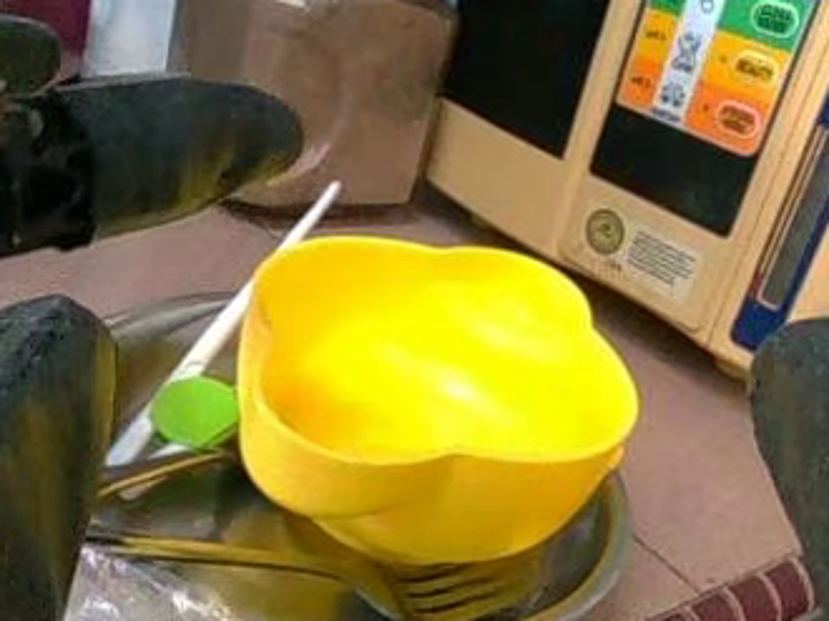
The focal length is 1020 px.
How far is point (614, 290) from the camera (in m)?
0.466
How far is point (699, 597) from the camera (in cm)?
29.6
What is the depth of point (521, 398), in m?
0.296
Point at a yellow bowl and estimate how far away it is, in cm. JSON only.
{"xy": [438, 406], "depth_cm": 30.2}
